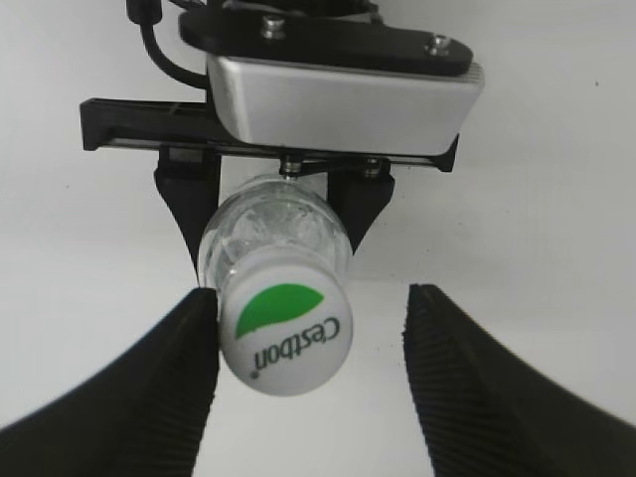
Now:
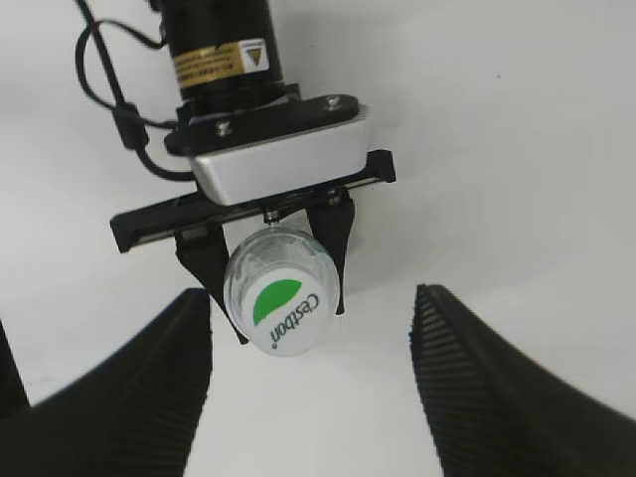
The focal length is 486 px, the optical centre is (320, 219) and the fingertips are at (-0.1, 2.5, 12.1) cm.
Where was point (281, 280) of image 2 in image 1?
[293, 283]
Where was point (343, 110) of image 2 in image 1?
[449, 60]
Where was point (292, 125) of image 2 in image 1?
[371, 58]
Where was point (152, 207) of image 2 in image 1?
[141, 104]
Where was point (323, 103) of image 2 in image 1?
[424, 41]
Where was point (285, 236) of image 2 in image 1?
[304, 203]
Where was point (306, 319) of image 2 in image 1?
[313, 351]
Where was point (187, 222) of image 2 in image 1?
[181, 139]
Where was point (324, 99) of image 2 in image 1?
[426, 36]
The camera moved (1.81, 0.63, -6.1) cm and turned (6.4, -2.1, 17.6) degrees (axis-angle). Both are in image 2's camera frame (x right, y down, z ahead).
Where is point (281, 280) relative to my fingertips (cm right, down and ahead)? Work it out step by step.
Same point in image 1: (293, 283)
Lens distortion: small
Corrected for the turn = (293, 283) rotated by (-6.4, 2.1, -17.6) degrees = (340, 341)
Shift in y = 341 - 280 = 61 px
Pixels from centre = 341 - 219 = 122 px
Depth = (focal length × move down - pixels from centre × move ahead) / shift = (486 × 0.63 - 122 × (-6.1)) / 61 = (306.18 - (-744.2)) / 61 = 1050.38 / 61 = 17.2 cm
Right of the camera = (x - centre x) × depth / focal length = (281 - 320) × 17.2 / 486 = -1.4 cm
Down from the camera = (y - centre y) × depth / focal length = (280 - 219) × 17.2 / 486 = 2.2 cm
Offset = (right, down, depth) - fingertips = (-1.4, 2.2, 17.2) - (-0.1, 2.5, 12.1) = (-1.3, -0.3, 5.1) cm
Between the fingers? no
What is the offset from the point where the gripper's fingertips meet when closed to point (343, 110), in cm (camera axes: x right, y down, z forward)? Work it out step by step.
Same point in image 1: (449, 60)
Lens distortion: small
Corrected for the turn = (449, 60) rotated by (-6.4, 2.1, -17.6) degrees = (418, 83)
Shift in x = 418 - 343 = 75 px
Pixels from centre = 418 - 320 = 98 px
Depth = (focal length × move right - pixels from centre × move ahead) / shift = (486 × 1.81 - 98 × (-6.1)) / 75 = (879.66 - (-597.8)) / 75 = 1477.46 / 75 = 19.7 cm
Right of the camera = (x - centre x) × depth / focal length = (343 - 320) × 19.7 / 486 = 0.9 cm
Down from the camera = (y - centre y) × depth / focal length = (110 - 219) × 19.7 / 486 = -4.4 cm
Offset = (right, down, depth) - fingertips = (0.9, -4.4, 19.7) - (-0.1, 2.5, 12.1) = (1.0, -6.9, 7.6) cm
Between the fingers? no
